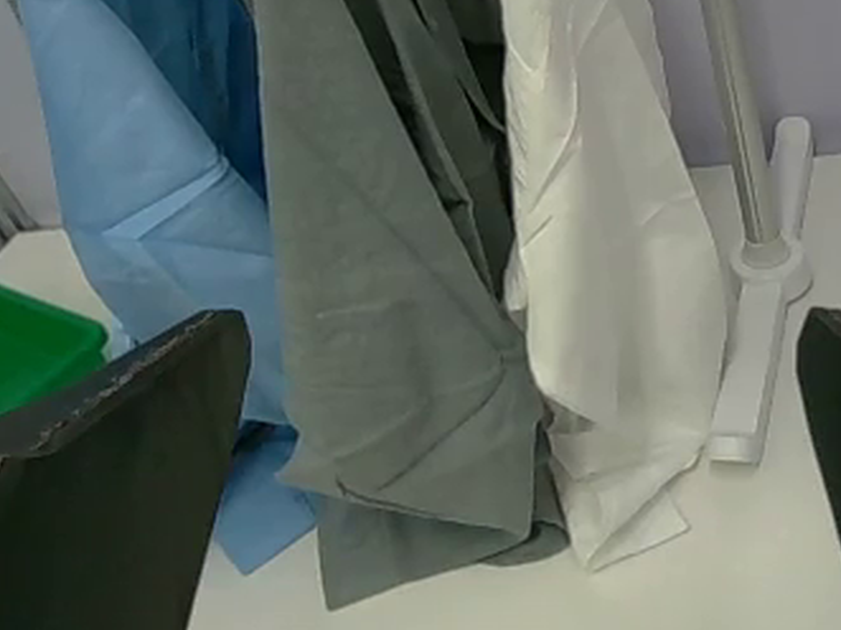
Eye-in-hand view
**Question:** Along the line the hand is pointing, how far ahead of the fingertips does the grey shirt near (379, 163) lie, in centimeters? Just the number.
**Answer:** 23.5

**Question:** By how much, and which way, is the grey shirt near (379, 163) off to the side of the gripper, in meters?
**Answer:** 0.068 left

